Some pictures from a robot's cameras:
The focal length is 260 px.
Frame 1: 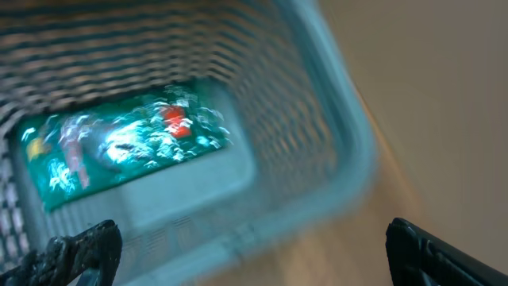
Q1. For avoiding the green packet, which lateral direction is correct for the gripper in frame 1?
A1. right

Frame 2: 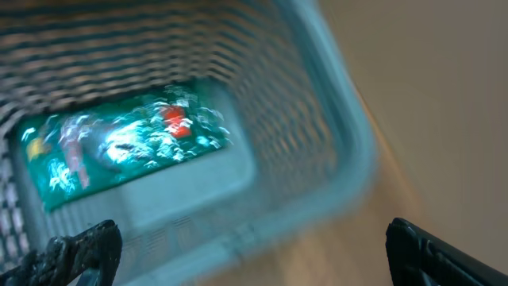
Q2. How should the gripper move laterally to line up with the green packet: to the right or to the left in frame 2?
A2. left

